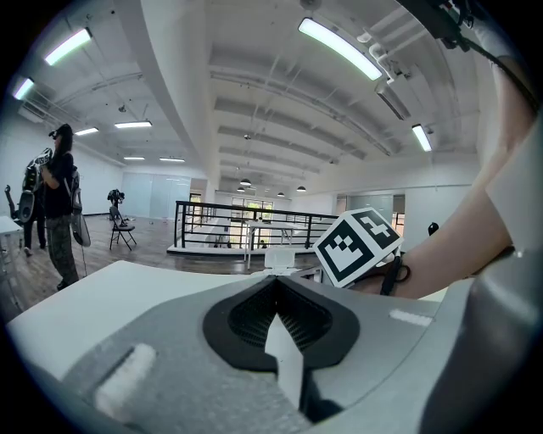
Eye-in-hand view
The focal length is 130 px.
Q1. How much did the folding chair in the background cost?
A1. The photo can't tell me that.

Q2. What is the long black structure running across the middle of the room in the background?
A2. It is a black railing with horizontal bars.

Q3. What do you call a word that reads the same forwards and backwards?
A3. A palindrome.

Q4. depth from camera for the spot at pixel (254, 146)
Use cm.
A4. 472

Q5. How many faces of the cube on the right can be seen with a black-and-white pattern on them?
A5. Two patterned faces of the cube can be seen.

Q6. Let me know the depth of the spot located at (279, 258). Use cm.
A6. 33

